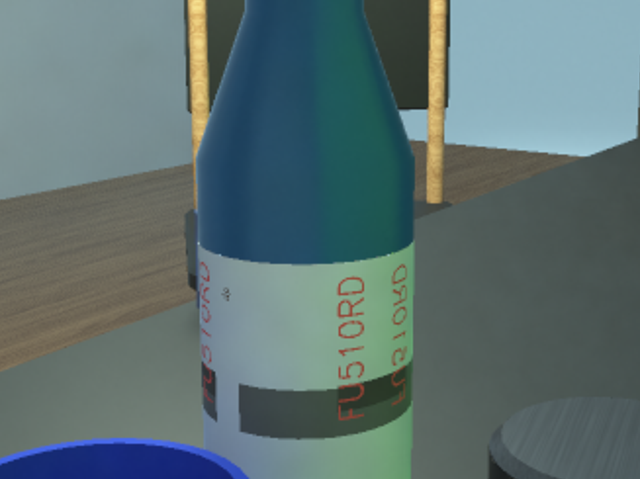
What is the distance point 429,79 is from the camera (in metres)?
1.80

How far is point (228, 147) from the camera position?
289mm

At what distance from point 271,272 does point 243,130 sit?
3.7cm

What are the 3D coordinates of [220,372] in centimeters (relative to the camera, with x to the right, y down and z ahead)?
(-2.7, 3.6, 30.5)

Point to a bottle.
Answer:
(310, 235)

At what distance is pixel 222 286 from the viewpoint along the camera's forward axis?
0.30m

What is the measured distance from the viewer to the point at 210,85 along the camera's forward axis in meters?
1.76

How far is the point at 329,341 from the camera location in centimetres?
29.2

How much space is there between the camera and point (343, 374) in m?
0.29

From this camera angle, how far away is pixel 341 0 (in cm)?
28.8

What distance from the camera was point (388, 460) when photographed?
309 millimetres

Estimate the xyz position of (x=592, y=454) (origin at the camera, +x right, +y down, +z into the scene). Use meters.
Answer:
(0.088, 0.070, 0.361)
